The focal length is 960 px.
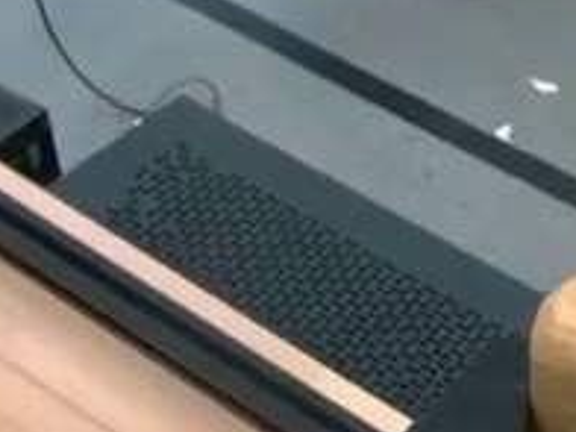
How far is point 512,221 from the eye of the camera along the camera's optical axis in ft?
5.318

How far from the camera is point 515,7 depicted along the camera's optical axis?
2.052 metres

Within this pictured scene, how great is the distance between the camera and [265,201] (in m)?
0.721

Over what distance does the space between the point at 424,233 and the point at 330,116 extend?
113.8 centimetres

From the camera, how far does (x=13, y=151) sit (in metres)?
1.044

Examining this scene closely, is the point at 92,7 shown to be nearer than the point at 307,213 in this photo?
No

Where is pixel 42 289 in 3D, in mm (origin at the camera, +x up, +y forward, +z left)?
(-33, 460, 105)

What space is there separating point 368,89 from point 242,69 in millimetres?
247

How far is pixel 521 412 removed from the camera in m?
0.081

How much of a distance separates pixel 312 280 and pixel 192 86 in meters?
1.258

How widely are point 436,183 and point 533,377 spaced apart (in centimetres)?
162.2

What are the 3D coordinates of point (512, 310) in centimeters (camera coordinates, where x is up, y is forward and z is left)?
(-6.5, 64.6, -15.6)

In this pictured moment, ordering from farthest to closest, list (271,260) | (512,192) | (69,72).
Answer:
(69,72)
(512,192)
(271,260)

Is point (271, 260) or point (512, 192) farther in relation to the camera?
point (512, 192)

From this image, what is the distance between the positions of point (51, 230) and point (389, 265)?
0.278m

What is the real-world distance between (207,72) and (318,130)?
265 millimetres

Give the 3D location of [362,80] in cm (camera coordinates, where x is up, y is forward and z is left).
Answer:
(26.5, 188.1, -15.2)

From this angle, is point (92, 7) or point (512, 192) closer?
point (512, 192)

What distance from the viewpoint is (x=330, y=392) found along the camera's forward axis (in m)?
0.403

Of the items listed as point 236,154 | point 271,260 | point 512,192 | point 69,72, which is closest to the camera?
point 271,260

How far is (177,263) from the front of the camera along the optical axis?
0.684m

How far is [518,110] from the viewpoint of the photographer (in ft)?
5.978

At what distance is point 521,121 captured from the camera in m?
1.795
